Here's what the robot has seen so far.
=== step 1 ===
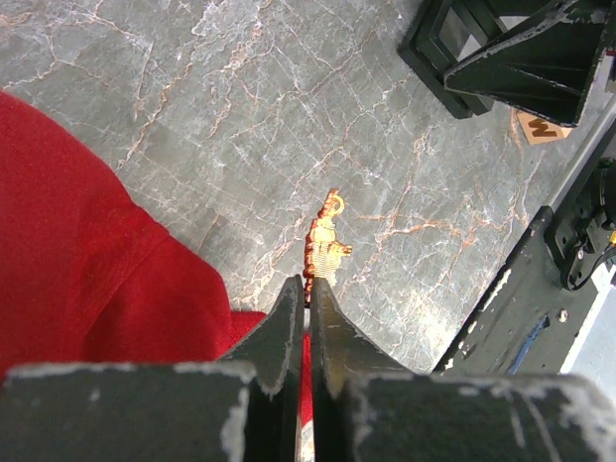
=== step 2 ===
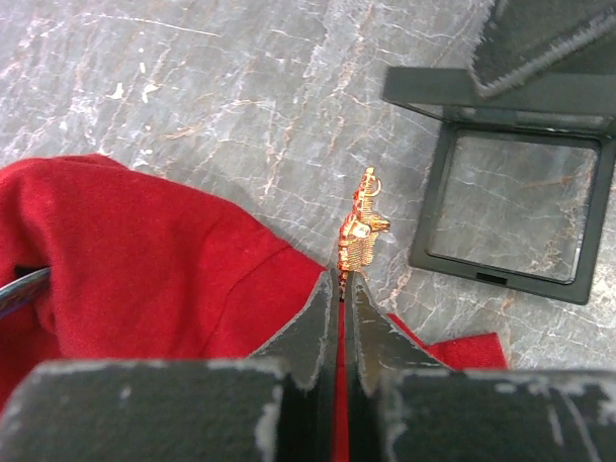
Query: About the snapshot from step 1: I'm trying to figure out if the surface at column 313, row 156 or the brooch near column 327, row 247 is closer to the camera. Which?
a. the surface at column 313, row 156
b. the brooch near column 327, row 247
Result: b
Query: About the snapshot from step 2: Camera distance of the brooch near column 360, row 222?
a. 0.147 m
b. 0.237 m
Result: a
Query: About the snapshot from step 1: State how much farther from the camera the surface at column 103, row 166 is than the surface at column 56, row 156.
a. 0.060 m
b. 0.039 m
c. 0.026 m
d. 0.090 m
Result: b
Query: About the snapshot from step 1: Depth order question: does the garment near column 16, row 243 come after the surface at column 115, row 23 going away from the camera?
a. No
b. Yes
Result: a
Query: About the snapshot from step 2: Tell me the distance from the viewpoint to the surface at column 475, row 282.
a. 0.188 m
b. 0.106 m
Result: a
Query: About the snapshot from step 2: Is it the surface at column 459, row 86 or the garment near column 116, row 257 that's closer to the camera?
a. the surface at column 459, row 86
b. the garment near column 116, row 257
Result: a
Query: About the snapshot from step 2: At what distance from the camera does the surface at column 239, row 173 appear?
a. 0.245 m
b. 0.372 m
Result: a
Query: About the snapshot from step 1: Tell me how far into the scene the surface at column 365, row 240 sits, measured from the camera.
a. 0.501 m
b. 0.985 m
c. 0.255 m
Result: c
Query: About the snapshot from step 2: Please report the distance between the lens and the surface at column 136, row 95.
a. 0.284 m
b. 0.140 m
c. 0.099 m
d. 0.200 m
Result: a
